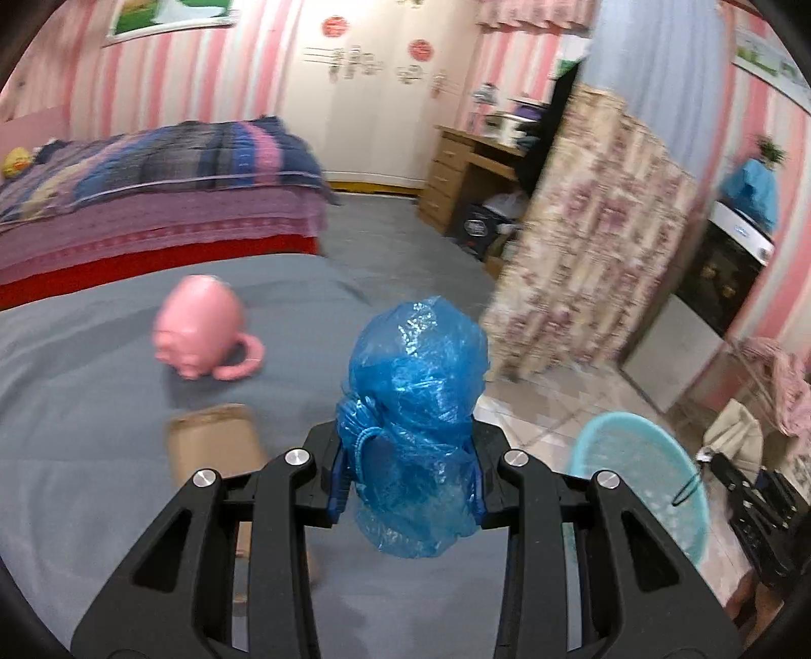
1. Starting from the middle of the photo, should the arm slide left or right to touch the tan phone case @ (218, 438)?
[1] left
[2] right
[1]
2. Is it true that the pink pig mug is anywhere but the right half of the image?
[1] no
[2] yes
[2]
